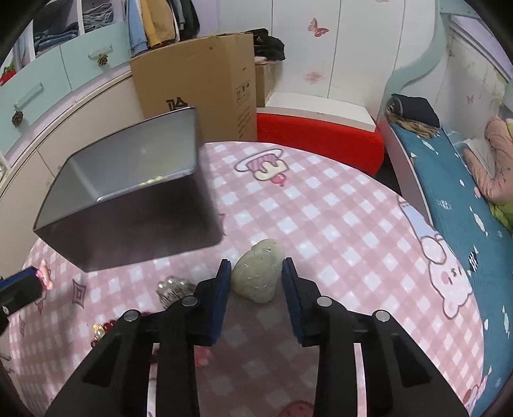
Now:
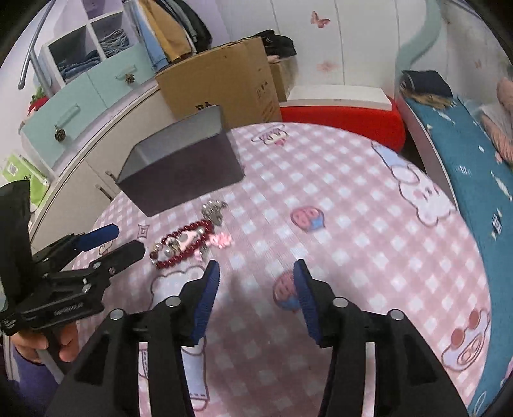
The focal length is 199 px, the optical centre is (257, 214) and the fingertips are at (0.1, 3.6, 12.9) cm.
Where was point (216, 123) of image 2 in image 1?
[189, 136]
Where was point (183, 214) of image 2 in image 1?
[129, 286]
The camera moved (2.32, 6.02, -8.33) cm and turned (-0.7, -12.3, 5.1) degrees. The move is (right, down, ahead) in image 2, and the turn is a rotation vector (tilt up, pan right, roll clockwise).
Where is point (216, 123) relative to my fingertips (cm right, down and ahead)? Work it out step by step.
Match in image 1: (189, 136)
Lens distortion: too large to triangulate
Depth ≈ 25.6 cm
Right of the camera ≈ -5.8 cm
Down from the camera ≈ -12.8 cm
From the fingertips = (right, down, depth) - fingertips = (-5.8, -12.8, 25.6) - (0.1, 3.6, 12.9) = (-5.9, -16.4, 12.7) cm
Would closing now pinch that exact spot? no
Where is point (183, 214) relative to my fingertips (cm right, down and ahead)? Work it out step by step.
Match in image 1: (129, 286)
Lens distortion: too large to triangulate
Depth ≈ 22.3 cm
Right of the camera ≈ -8.7 cm
Down from the camera ≈ -0.1 cm
From the fingertips = (right, down, depth) - fingertips = (-8.7, -0.1, 22.3) - (0.1, 3.6, 12.9) = (-8.8, -3.7, 9.4) cm
Would closing now pinch that exact spot? no
